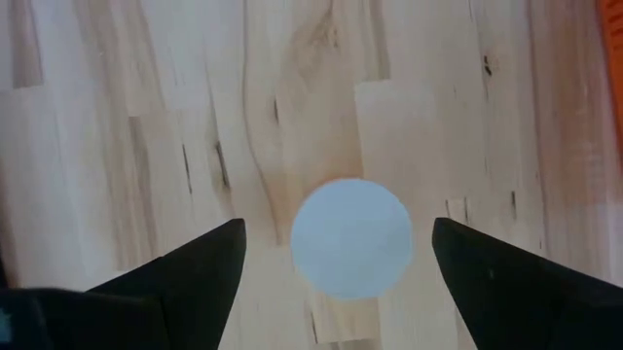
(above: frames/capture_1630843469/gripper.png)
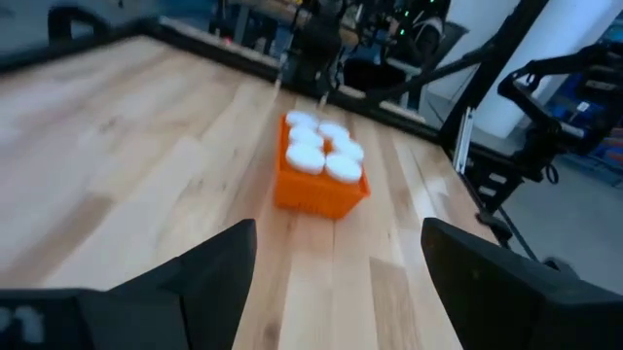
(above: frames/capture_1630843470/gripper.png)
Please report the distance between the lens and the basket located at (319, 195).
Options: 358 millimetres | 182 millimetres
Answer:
358 millimetres
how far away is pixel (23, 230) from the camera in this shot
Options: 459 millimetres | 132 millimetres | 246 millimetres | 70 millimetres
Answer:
246 millimetres
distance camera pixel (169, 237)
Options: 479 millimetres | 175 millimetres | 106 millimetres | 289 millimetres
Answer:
289 millimetres
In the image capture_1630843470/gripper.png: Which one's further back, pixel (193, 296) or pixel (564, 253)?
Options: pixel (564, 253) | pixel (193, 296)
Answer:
pixel (564, 253)
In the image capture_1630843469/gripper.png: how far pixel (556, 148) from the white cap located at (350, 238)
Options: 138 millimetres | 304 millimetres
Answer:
138 millimetres
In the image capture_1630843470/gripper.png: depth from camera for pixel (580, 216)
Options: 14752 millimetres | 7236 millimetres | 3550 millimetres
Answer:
3550 millimetres
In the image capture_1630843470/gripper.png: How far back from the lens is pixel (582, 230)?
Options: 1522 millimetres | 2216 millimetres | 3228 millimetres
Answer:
3228 millimetres
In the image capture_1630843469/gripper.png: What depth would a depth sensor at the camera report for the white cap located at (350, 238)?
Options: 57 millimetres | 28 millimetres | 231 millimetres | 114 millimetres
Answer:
114 millimetres
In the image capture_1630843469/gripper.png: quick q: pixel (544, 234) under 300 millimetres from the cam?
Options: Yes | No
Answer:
Yes
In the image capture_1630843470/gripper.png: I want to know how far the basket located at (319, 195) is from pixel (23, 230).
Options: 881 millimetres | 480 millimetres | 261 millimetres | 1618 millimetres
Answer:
261 millimetres
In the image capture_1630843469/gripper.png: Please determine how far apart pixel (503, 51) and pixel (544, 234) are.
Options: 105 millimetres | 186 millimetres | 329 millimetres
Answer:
105 millimetres
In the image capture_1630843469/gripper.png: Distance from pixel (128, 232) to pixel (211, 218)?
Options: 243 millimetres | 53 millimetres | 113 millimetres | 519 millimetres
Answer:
53 millimetres
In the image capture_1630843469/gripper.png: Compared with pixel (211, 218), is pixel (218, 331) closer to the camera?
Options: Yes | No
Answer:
Yes
